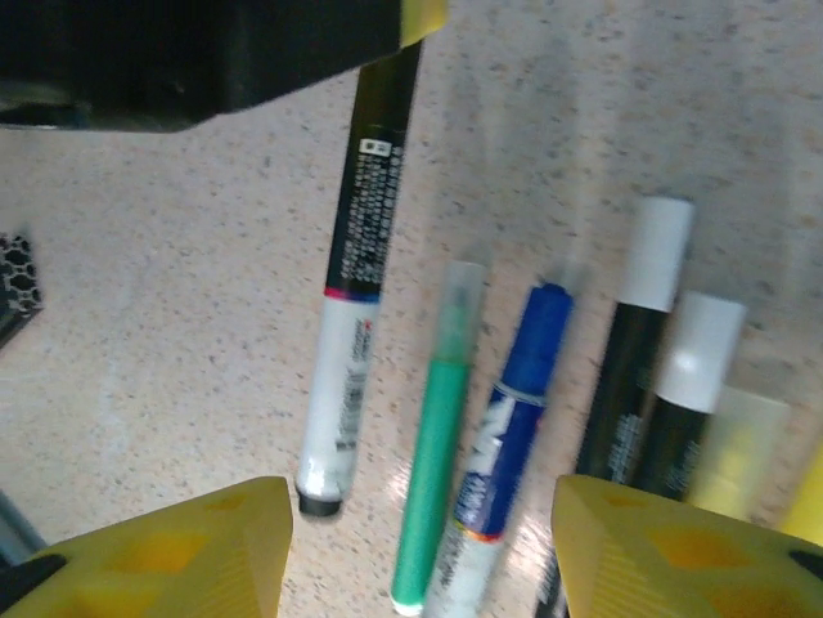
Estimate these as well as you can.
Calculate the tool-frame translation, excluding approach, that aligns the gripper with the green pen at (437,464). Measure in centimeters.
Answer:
right: 0.7, then down: 5.6
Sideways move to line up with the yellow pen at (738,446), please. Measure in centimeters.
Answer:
right: 8.5
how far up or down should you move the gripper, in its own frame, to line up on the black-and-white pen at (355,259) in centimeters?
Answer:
up: 2.7
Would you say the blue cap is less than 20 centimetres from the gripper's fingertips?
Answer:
Yes
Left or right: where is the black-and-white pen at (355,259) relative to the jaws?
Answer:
left
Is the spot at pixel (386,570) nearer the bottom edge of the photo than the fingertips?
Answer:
Yes
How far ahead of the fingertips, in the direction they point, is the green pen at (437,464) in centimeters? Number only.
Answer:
7.0
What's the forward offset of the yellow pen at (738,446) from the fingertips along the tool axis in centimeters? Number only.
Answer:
3.6
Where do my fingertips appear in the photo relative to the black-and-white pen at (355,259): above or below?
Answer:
Below
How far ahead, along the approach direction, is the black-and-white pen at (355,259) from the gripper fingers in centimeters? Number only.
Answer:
5.4
